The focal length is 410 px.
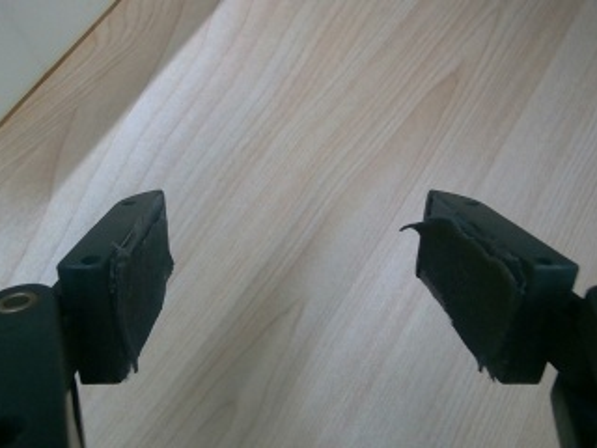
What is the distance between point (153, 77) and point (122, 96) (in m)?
0.018

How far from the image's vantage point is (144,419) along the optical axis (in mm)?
150

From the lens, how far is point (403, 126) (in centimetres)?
20.2

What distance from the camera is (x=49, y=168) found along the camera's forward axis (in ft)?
0.555

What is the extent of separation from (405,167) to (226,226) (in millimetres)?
89

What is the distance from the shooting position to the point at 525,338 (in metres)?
0.079

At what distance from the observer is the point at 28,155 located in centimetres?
16.9

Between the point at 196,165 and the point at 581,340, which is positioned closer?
the point at 581,340

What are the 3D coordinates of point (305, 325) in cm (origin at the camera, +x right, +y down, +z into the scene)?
(0.2, 4.2, 16.9)

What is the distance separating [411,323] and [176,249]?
0.105 m

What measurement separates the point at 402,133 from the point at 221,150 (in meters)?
0.088

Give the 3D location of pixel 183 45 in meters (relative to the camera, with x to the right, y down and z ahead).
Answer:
(-0.057, -0.088, 0.196)

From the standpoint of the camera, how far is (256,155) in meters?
0.186

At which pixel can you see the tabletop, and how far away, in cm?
(308, 140), 19.2 cm

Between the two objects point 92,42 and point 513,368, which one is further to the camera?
point 92,42

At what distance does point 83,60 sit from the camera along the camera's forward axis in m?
0.185

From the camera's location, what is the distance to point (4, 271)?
155 millimetres

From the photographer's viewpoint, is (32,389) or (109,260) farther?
(109,260)
